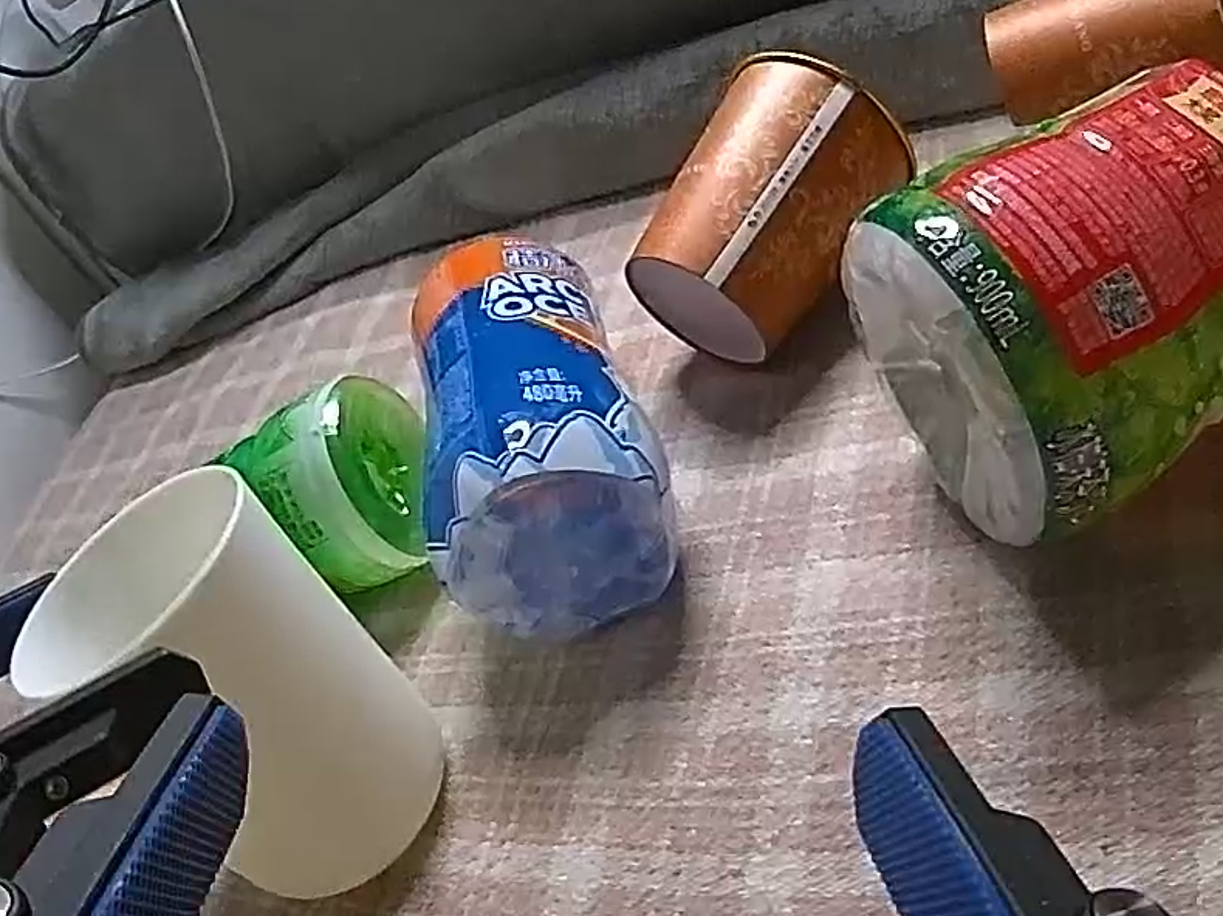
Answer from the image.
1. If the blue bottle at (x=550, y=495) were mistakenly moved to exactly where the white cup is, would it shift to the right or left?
Left
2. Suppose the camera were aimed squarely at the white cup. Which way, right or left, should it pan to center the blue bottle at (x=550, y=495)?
Right
